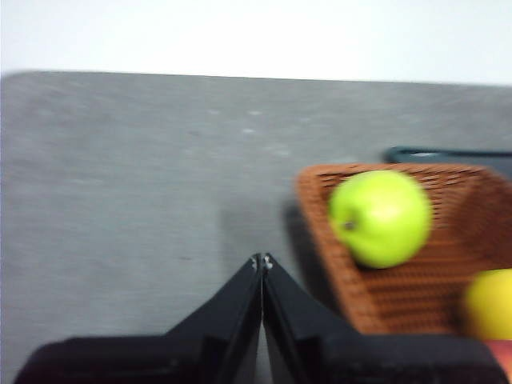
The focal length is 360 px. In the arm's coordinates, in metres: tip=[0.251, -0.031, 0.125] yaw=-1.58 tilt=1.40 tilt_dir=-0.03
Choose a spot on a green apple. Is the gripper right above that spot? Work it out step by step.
Green apple: at (382, 218)
Going straight down, the gripper lands: below the image
Gap right in the image ≈ 0.085 m
Gap up in the image ≈ 0.102 m
Image right, in the arm's axes = (cos(yaw), sin(yaw)) = (cos(-1.58), sin(-1.58)) = (-0.009, -1.000)
Image up, in the arm's axes = (-sin(yaw), cos(yaw)) = (1.000, -0.009)
Move = gap right × image right + gap up × image up = 0.085 × (-0.009, -1.000) + 0.102 × (1.000, -0.009) = (0.101, -0.086) m
Goal = tip + move = (0.251, -0.031) + (0.101, -0.086) = (0.352, -0.117) m
Distance to move = √(0.101² + (-0.086)²) = 0.133 m
Lined up (within 0.02 m)? 0.133 ≥ 0.02, so no
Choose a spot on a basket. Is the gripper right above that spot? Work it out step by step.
Basket: at (384, 297)
Going straight down, the gripper lands: below the image
Gap right in the image ≈ 0.098 m
Gap up in the image ≈ 0.087 m
Image right, in the arm's axes = (cos(yaw), sin(yaw)) = (cos(-1.58), sin(-1.58)) = (-0.009, -1.000)
Image up, in the arm's axes = (-sin(yaw), cos(yaw)) = (1.000, -0.009)
Move = gap right × image right + gap up × image up = 0.098 × (-0.009, -1.000) + 0.087 × (1.000, -0.009) = (0.086, -0.099) m
Goal = tip + move = (0.251, -0.031) + (0.086, -0.099) = (0.337, -0.130) m
Distance to move = √(0.086² + (-0.099)²) = 0.131 m
Lined up (within 0.02 m)? 0.131 ≥ 0.02, so no
